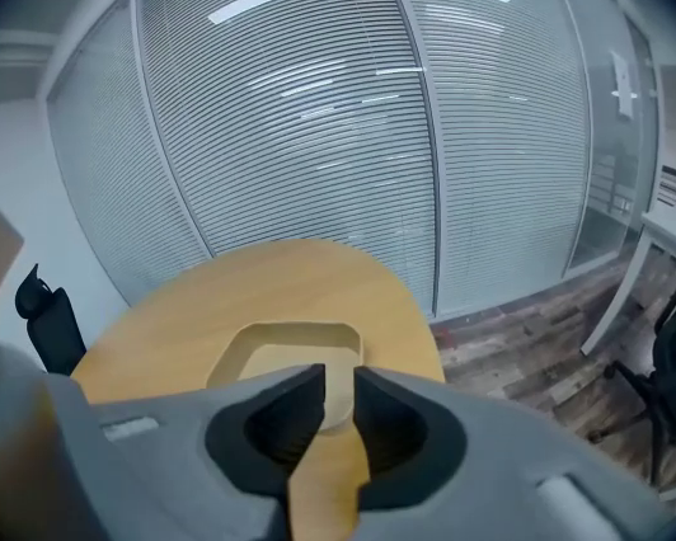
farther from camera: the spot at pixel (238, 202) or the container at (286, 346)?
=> spot at pixel (238, 202)
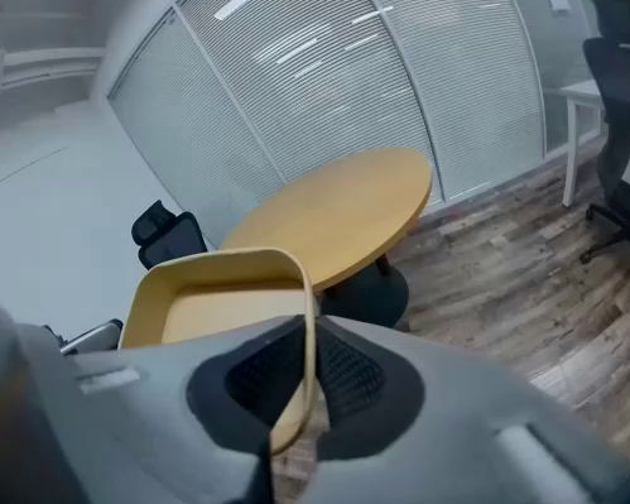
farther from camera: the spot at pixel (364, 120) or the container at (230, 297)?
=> spot at pixel (364, 120)
